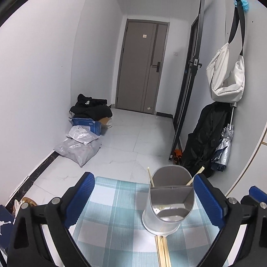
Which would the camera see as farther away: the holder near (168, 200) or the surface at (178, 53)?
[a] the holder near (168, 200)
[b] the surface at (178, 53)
[b] the surface at (178, 53)
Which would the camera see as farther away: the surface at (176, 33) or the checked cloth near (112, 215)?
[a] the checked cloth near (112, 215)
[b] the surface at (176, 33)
[b] the surface at (176, 33)
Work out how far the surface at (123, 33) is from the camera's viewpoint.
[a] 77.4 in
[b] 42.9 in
[a] 77.4 in
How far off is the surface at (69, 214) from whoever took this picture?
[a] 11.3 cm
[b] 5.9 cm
[b] 5.9 cm
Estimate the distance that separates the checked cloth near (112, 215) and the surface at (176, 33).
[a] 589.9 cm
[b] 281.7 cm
[b] 281.7 cm
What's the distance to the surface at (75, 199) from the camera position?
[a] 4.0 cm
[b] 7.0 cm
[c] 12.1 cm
[b] 7.0 cm
